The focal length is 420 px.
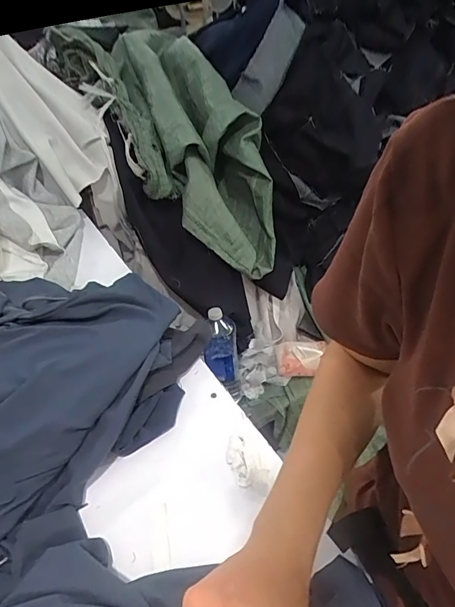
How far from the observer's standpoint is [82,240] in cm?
85.6

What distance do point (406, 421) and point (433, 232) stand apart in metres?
0.105

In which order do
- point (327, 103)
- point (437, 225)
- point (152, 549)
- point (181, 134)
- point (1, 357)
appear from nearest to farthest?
point (437, 225) < point (152, 549) < point (1, 357) < point (181, 134) < point (327, 103)

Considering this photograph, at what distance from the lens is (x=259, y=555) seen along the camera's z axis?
0.952 ft

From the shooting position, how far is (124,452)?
53.2cm

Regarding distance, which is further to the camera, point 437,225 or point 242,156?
point 242,156

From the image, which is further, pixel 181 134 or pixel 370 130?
pixel 370 130

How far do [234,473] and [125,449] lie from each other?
0.140m

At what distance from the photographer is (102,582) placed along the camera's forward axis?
412 mm

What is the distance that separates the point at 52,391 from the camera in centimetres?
50.3

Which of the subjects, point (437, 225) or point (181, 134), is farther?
point (181, 134)

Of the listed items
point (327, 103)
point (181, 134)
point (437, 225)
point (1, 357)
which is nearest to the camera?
point (437, 225)

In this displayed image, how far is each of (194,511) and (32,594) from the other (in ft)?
0.577

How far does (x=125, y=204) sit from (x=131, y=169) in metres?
0.078

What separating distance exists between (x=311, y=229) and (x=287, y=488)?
3.026 feet

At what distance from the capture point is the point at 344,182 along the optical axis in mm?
1050

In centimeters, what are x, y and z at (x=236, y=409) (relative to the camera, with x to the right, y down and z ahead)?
(1.3, 14.7, 58.1)

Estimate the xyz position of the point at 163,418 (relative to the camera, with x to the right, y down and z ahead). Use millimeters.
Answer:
(-85, 155, 564)

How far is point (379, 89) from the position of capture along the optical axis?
1.014 m

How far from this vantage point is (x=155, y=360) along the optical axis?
577mm

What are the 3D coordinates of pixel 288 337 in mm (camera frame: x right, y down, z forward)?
(176, 97, 1205)

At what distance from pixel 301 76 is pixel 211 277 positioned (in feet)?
1.730

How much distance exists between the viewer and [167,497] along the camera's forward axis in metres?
0.499
